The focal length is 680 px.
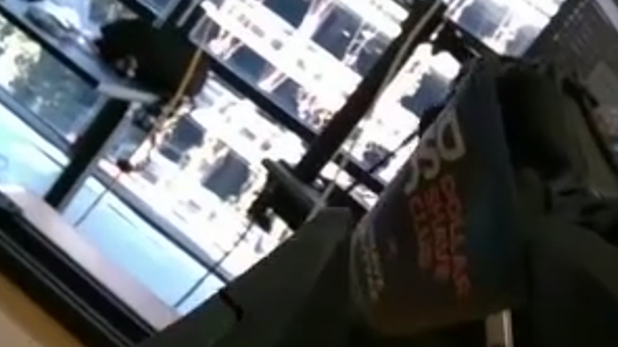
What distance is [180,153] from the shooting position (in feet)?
11.078

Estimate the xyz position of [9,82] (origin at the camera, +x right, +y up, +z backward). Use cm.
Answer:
(-147.9, 45.7, -347.5)

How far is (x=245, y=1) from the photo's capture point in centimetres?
337.9

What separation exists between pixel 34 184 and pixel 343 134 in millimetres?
2293

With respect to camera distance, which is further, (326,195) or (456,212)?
(326,195)

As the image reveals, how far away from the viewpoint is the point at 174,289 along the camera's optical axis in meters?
2.934

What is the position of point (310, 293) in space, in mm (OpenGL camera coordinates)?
(0, -13, -76)

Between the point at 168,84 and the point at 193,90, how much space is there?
156mm

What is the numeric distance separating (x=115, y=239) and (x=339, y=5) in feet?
4.933

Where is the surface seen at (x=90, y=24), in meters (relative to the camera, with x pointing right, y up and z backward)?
(-0.730, 0.506, -2.320)

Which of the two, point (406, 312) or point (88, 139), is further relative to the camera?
point (88, 139)

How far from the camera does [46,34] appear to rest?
6.437 ft

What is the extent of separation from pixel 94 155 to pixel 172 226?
109.3cm

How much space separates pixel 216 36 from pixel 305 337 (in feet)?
11.272

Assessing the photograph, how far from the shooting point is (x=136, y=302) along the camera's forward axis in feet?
2.434

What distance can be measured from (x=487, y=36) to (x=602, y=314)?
3.343m

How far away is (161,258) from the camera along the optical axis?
10.285 ft

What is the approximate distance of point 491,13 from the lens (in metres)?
3.225

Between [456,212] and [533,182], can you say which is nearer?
[456,212]

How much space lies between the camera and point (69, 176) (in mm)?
2312

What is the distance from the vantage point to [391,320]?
0.138m

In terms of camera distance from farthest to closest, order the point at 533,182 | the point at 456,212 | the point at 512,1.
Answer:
the point at 512,1 > the point at 533,182 > the point at 456,212

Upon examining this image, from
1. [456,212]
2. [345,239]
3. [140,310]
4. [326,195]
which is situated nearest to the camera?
[345,239]
